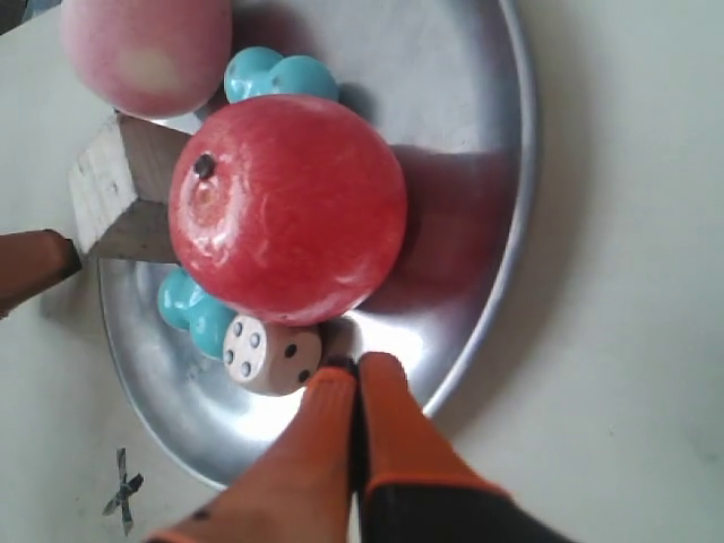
Answer this for the image: the spot at (x=77, y=484) closer to the camera than the spot at (x=177, y=79)? Yes or no?
No.
Answer this for the image: the spot at (x=267, y=61) closer to the camera than the spot at (x=610, y=412)? Yes or no?
No.
Answer this for the image: the spot at (x=471, y=34) closer to the camera than the spot at (x=98, y=276)? Yes or no?
Yes.
Depth reading at the spot at (x=20, y=174)?
Approx. 45.3 cm.
Could you work out the distance between the spot at (x=471, y=34) and the spot at (x=98, y=276)?
Approx. 24.4 cm.
Measure the spot at (x=20, y=174) to the spot at (x=267, y=61), straight line.
Approx. 32.1 cm.
Straight-line distance, the spot at (x=177, y=79) to the spot at (x=77, y=484)?
Approx. 25.3 cm.
